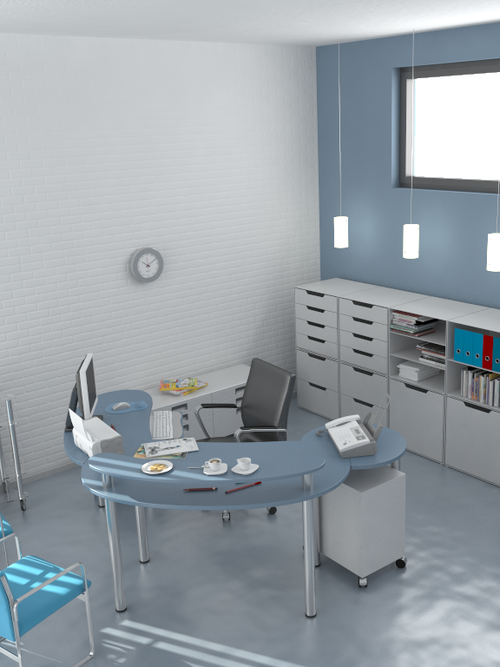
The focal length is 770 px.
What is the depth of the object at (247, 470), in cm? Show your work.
Edge pixels: (231, 468), (258, 468)
Real size ≈ 13.9 cm
Size in the image = 258 - 231 = 27 px
Distance = focal length × real size / size in the image = 770 × 13.9 / 27 = 396.4 cm
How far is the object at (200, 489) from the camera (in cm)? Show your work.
Edge pixels: (183, 490), (217, 488)
Real size ≈ 17.7 cm
Size in the image = √((217 - 183)² + (490 - 488)²) = 34 px
Distance = focal length × real size / size in the image = 770 × 17.7 / 34 = 400.9 cm
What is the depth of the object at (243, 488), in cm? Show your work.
Edge pixels: (225, 492), (261, 482)
Real size ≈ 19.5 cm
Size in the image = √((261 - 225)² + (492 - 482)²) = 37 px
Distance = focal length × real size / size in the image = 770 × 19.5 / 37 = 405.8 cm
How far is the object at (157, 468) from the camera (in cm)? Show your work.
Edge pixels: (141, 469), (173, 465)
Real size ≈ 16.3 cm
Size in the image = √((173 - 141)² + (469 - 465)²) = 32 px
Distance = focal length × real size / size in the image = 770 × 16.3 / 32 = 392.2 cm
